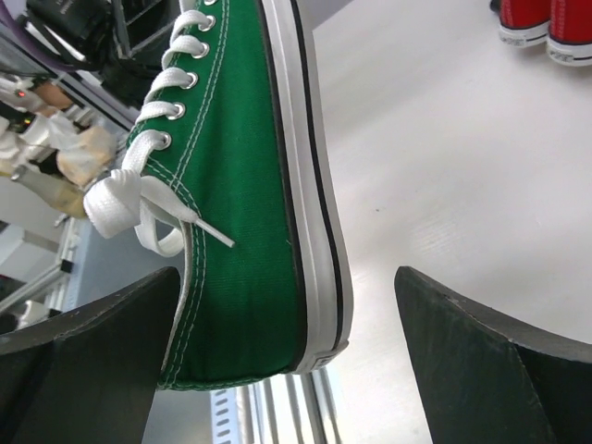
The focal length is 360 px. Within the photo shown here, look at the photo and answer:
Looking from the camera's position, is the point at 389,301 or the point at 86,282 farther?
the point at 86,282

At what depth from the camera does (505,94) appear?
41.1 cm

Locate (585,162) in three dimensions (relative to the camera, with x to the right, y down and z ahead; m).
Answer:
(0.269, -0.058, 0.334)

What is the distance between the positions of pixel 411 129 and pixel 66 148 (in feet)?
2.93

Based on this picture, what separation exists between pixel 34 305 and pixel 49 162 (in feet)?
2.59

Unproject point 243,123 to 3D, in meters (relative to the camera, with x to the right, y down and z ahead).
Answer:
(-0.022, -0.043, 0.153)

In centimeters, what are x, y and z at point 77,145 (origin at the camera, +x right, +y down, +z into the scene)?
(-57.1, -20.7, 93.7)

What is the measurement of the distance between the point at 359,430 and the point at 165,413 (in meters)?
0.27

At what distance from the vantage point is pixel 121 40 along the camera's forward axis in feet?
0.87

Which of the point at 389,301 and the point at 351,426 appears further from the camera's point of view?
the point at 389,301

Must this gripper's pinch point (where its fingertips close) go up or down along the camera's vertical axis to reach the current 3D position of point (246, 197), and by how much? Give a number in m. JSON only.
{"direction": "up", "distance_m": 0.031}

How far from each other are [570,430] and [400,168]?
16.01 inches

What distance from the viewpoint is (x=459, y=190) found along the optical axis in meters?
0.39

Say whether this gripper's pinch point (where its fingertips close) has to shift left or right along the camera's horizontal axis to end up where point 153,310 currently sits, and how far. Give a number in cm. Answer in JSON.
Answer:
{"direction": "left", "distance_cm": 4.4}

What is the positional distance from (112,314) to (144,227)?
0.07m

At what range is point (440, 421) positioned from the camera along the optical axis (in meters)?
0.10

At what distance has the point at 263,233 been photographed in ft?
0.47

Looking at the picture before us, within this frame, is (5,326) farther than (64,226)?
No

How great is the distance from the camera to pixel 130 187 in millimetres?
130

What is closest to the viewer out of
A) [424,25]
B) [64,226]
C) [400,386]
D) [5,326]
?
[400,386]

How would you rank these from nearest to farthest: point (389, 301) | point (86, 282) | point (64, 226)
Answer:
point (389, 301) < point (86, 282) < point (64, 226)

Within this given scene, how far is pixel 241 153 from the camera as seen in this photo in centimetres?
15.0

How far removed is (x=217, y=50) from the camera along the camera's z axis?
16.6 cm

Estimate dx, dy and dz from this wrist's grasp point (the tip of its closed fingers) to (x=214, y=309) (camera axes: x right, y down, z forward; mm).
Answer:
(-27, 12, -12)

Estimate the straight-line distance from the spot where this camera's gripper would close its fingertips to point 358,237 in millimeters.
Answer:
294

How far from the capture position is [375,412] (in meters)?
0.33

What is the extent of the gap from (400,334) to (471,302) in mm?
273
